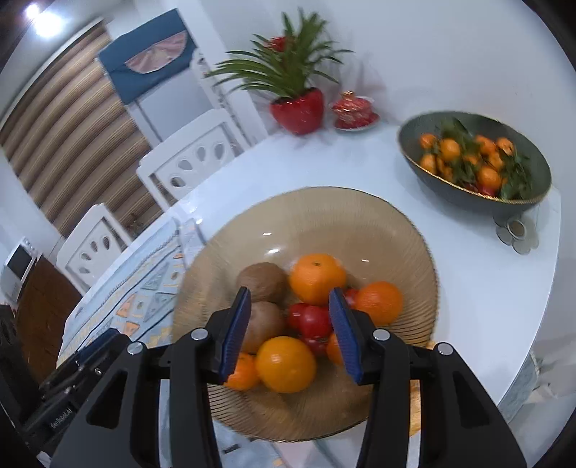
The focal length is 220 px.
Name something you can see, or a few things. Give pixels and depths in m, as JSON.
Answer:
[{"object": "tan bowl", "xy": [396, 234], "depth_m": 0.202}]

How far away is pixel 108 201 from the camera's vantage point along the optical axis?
138.5cm

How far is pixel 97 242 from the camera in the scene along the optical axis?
0.616 m

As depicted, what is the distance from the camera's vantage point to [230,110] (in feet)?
2.506

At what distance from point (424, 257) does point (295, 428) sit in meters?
0.185

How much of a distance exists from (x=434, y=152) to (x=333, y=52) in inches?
14.43

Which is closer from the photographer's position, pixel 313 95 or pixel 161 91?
pixel 313 95

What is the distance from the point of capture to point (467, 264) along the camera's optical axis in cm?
19.9

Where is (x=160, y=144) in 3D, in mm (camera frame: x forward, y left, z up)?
(590, 416, 301)

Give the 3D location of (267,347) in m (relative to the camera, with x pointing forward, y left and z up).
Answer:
(0.175, 0.018, -0.095)

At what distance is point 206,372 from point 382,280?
0.643 feet

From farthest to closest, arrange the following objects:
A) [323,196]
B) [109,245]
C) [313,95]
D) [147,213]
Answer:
1. [147,213]
2. [109,245]
3. [313,95]
4. [323,196]

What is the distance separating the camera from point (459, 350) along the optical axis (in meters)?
0.148

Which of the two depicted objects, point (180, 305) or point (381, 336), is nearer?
point (381, 336)

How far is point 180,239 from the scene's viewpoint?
0.419m

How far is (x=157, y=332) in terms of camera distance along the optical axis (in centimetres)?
28.5

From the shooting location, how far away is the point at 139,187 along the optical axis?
150.4 cm
